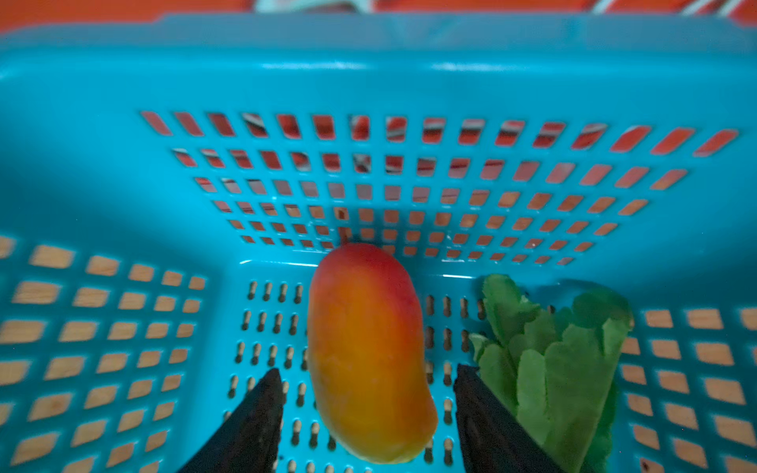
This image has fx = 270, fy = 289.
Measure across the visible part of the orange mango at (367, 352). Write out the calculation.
True size: about 4.7 cm
Opposite edges: (307, 362), (423, 344)
Apparent size = sqrt((423 - 307)^2 + (362 - 344)^2) = 117 px
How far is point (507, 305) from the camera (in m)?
0.135
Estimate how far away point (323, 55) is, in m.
0.064
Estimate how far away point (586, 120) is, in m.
0.068
